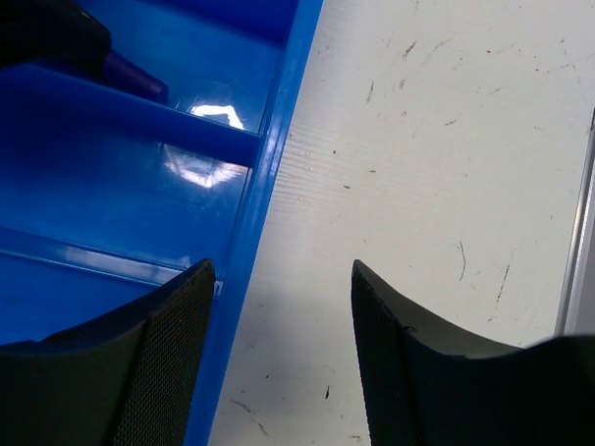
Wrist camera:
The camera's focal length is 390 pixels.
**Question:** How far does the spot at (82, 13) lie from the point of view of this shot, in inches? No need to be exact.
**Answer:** Approximately 6 in.

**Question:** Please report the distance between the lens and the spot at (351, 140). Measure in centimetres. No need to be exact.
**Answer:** Approximately 26 cm.

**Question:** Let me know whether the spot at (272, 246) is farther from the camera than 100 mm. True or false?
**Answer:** true

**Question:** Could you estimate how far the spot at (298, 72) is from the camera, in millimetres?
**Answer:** 170 mm from the camera.

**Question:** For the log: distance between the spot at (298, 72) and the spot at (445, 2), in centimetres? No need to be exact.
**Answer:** roughly 18 cm

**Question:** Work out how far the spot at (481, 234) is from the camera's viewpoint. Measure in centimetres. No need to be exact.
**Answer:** Around 28 cm.

